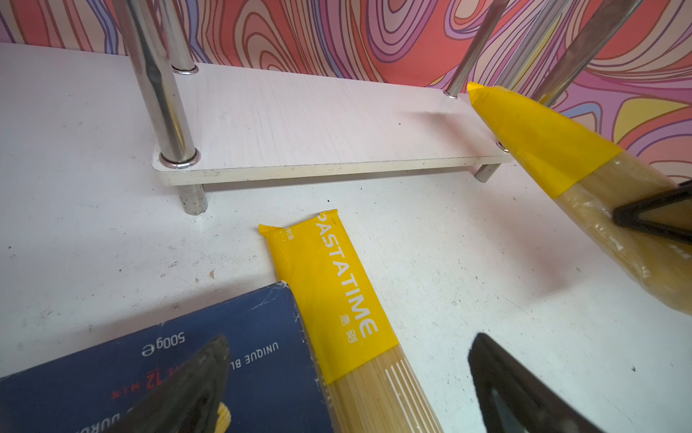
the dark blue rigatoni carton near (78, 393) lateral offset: left by 12 cm
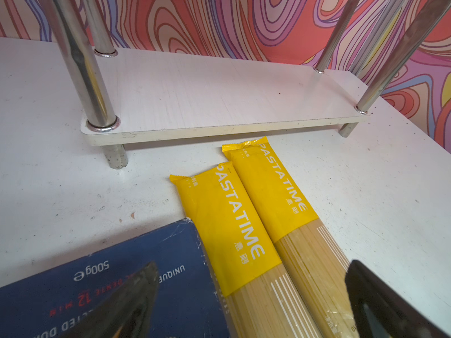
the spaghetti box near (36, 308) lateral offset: left by 12 cm
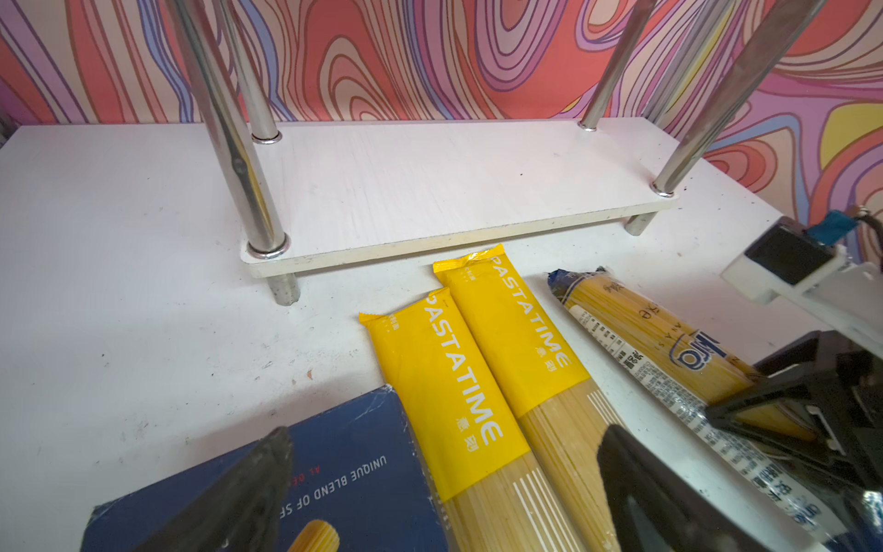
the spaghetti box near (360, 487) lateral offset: left by 4 cm
